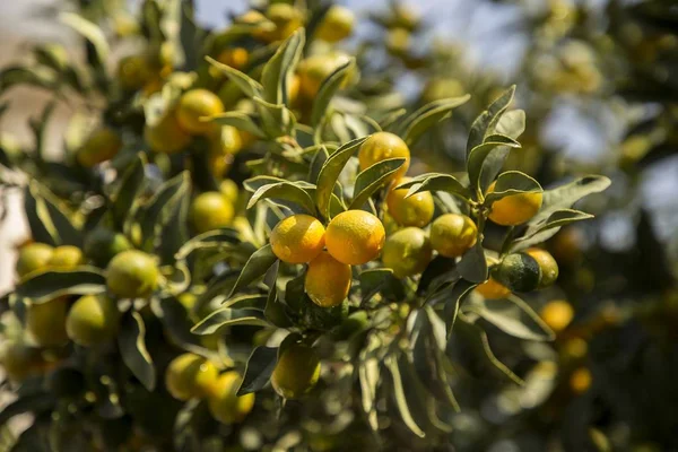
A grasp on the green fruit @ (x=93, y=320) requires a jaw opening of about 2.7 cm.
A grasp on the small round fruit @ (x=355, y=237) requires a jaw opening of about 2.8 cm.
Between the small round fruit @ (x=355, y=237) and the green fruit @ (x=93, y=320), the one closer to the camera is the small round fruit.
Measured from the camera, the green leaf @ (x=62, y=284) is 62.9 cm away.
